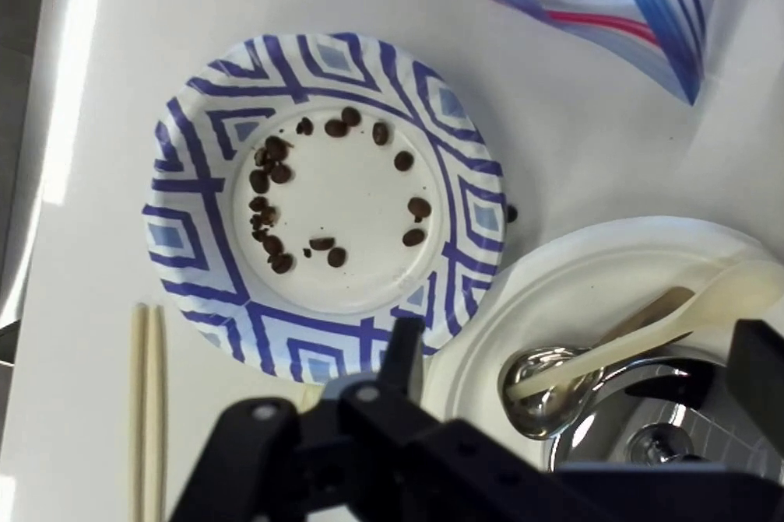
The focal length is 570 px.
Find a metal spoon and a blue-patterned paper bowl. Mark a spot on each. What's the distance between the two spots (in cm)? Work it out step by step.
Metal spoon: pixel (541, 413), depth ≈ 29.6 cm
Blue-patterned paper bowl: pixel (302, 321), depth ≈ 27.1 cm
Offset across the image ≈ 12.6 cm
Depth offset = 29.6 − 27.1 = 2.5 cm
Total distance = √(offset across the image² + depth offset²) = √(12.6² + 2.5²) = 12.8 cm
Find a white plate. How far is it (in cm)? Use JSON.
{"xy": [592, 275], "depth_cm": 28.1}
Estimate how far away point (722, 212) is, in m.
0.287
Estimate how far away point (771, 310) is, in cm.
29.6
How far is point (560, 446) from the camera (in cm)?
30.3
